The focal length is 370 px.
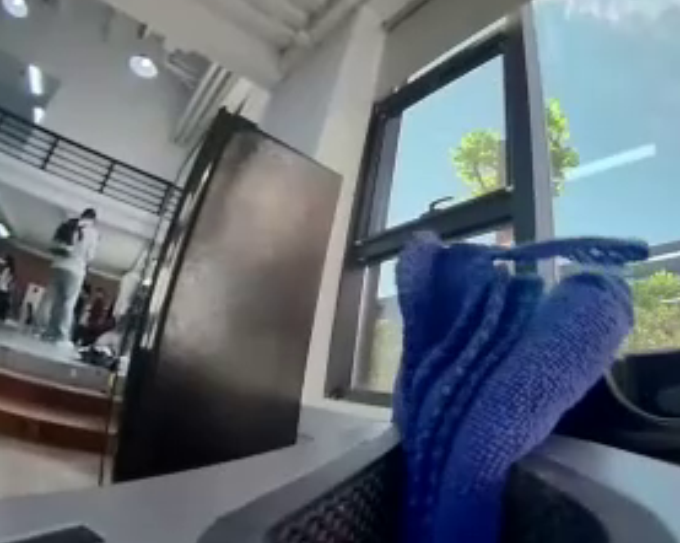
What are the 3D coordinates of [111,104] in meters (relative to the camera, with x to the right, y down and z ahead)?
(-4.599, -3.080, 6.666)

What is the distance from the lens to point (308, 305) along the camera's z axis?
987 mm

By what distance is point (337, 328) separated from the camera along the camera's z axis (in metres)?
1.654

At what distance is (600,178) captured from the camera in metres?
0.845

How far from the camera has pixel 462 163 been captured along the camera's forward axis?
1363mm

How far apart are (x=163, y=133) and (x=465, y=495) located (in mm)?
8445

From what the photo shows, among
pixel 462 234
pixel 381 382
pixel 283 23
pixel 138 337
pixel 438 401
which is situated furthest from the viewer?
pixel 283 23

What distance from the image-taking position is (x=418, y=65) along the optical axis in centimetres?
165.9

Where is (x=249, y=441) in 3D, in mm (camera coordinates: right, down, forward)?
(-223, 393, 861)

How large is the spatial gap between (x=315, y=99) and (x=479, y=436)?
7.164 feet

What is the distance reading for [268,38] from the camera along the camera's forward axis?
9.164 feet

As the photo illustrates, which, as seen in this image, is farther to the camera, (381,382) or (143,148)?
(143,148)

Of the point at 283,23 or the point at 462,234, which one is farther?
the point at 283,23

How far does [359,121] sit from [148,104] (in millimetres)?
6963

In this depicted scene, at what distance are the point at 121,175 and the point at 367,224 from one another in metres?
7.052

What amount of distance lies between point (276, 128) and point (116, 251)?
655.0 cm

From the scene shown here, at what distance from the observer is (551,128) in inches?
40.09

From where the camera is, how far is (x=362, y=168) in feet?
6.074

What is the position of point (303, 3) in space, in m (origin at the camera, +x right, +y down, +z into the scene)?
(-0.370, -1.953, 2.413)

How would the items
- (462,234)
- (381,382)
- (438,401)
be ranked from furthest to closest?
1. (381,382)
2. (462,234)
3. (438,401)

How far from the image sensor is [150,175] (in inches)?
277.35

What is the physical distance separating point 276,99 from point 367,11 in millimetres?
1012

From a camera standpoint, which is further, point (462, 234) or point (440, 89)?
point (440, 89)
